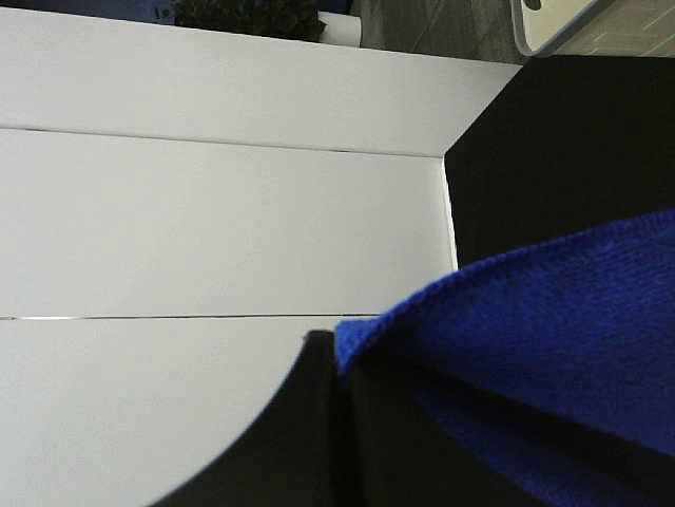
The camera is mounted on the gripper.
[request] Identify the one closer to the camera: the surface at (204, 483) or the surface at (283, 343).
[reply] surface at (204, 483)
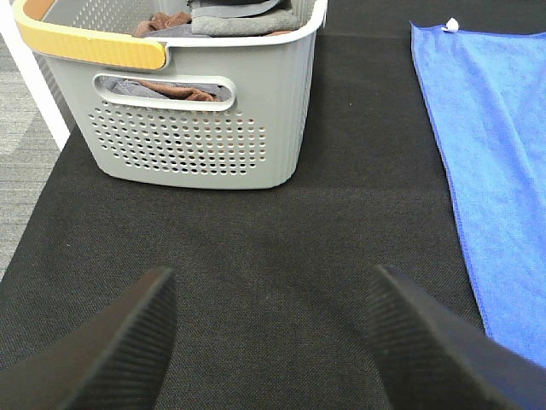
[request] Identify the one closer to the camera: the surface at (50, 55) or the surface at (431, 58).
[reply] surface at (50, 55)
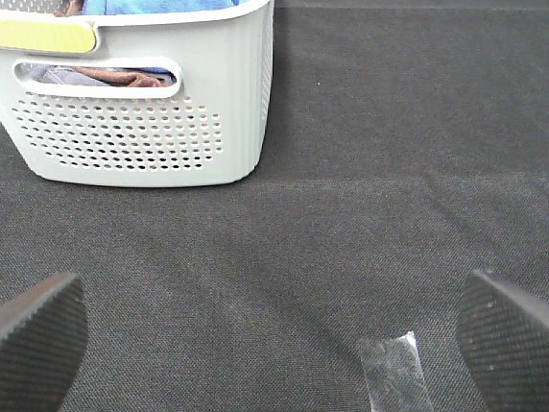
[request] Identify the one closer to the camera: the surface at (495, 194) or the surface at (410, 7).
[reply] surface at (495, 194)
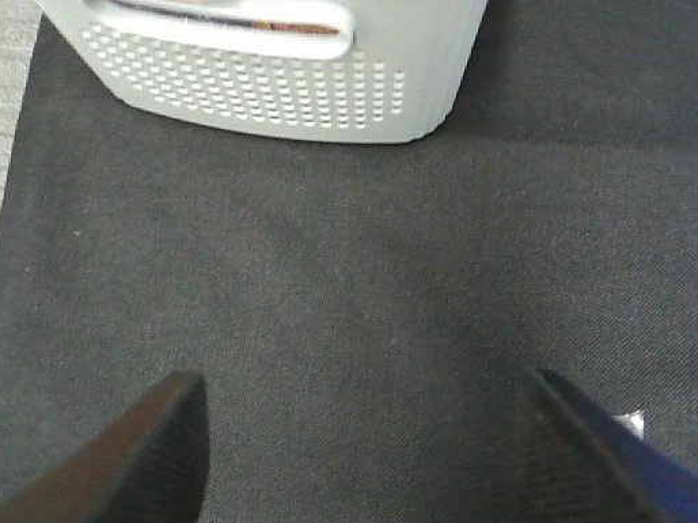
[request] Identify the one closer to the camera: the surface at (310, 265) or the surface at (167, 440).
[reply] surface at (167, 440)
